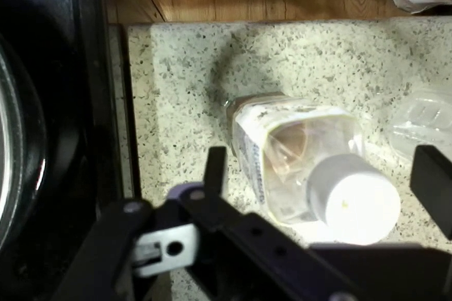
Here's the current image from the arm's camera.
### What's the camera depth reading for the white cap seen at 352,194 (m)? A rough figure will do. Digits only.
0.14

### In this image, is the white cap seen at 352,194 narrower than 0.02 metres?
No.

